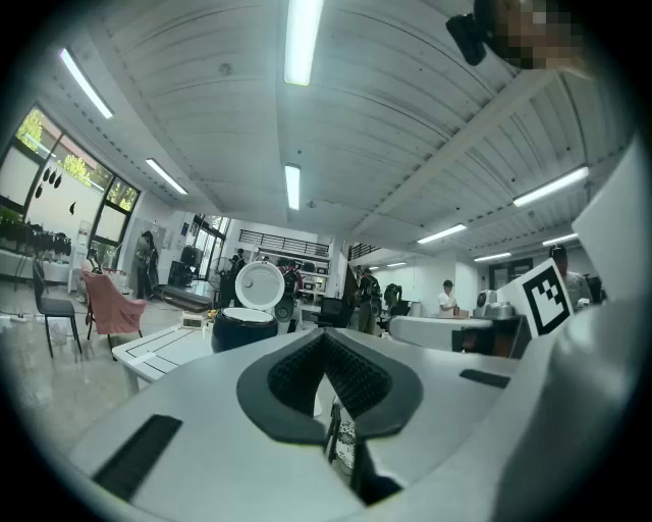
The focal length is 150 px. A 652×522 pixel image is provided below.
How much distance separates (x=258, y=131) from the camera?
1.534 metres

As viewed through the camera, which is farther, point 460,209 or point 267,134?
point 460,209

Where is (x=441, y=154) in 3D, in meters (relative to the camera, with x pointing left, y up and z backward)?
(-1.427, 1.227, -1.383)

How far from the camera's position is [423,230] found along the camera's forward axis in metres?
3.623

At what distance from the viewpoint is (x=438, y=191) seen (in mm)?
2106

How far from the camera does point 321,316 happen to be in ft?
8.265

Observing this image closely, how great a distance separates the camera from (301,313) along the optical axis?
2.791 meters

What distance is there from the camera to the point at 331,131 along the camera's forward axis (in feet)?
4.955

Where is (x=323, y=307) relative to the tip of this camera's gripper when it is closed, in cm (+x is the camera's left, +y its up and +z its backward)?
(1.7, -95.3, -277.4)

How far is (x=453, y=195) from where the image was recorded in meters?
2.079

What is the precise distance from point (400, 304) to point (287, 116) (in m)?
3.959

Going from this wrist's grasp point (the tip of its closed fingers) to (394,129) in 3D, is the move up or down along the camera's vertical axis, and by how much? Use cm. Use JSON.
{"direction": "up", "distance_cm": 145.6}

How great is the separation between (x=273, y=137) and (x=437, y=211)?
10.437 feet

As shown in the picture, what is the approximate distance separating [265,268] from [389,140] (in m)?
1.943

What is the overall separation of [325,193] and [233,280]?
2.398 m

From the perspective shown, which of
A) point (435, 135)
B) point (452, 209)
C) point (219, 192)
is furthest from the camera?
point (219, 192)

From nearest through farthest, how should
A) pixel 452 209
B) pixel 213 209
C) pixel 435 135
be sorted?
pixel 435 135 < pixel 452 209 < pixel 213 209

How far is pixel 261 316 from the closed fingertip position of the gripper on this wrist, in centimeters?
70.5

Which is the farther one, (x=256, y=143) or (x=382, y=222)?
(x=382, y=222)

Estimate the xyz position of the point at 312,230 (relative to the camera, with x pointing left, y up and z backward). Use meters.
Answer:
(0.331, 0.702, -4.308)

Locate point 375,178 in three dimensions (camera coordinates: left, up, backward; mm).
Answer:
(-822, 1225, -2233)

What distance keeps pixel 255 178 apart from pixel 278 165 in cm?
90.4

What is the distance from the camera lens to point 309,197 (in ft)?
9.936

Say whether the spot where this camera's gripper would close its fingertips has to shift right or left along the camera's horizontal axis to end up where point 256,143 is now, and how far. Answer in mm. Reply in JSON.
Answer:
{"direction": "left", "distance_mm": 942}

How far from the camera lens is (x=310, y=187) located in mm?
2698

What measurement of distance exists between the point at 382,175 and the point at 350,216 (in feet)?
5.096

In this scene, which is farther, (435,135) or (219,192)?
(219,192)
